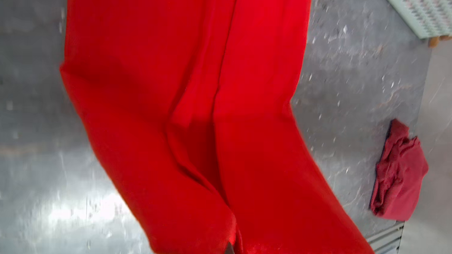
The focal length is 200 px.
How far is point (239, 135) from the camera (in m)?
0.208
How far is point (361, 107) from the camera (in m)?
0.370
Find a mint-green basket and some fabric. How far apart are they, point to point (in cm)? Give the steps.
Mint-green basket: pixel (437, 11), depth ≈ 35.4 cm
Fabric: pixel (401, 167), depth ≈ 43.4 cm
Gap across the image ≈ 26.5 cm
Depth gap = 43.4 − 35.4 = 8.0 cm
Straight-line distance = √(gap across the image² + depth gap²) = √(26.5² + 8.0²) = 27.7 cm
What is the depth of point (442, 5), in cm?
33.7
